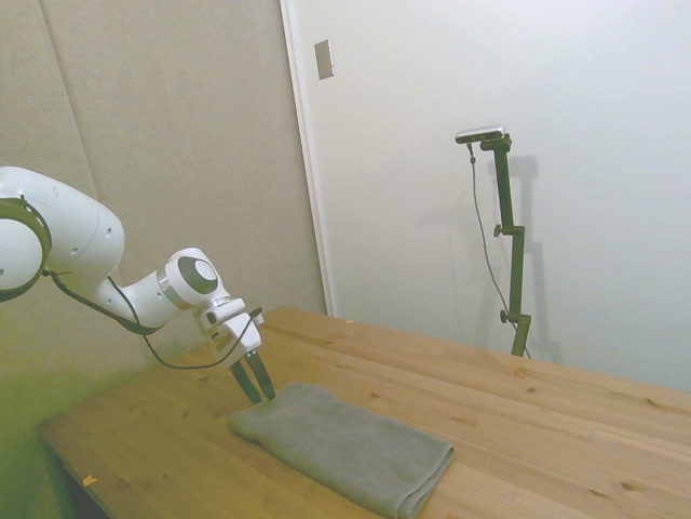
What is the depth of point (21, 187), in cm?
48.9
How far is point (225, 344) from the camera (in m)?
0.87
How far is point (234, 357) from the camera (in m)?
0.86
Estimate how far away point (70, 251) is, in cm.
54.9
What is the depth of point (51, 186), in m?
0.52
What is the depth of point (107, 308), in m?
0.71
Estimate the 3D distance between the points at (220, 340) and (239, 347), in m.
0.09
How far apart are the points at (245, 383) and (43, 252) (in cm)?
53.7
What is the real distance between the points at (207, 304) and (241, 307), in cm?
8.4
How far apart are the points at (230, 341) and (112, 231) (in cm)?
33.3
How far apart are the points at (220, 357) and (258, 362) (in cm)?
13.2
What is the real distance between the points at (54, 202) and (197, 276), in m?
0.29
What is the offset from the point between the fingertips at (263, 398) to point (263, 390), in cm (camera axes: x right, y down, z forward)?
0.8, -2.9, -4.4
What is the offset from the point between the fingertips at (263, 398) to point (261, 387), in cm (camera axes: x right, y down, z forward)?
0.4, -3.5, -4.3
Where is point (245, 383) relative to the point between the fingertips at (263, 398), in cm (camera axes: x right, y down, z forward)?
-4.6, -2.1, 3.4
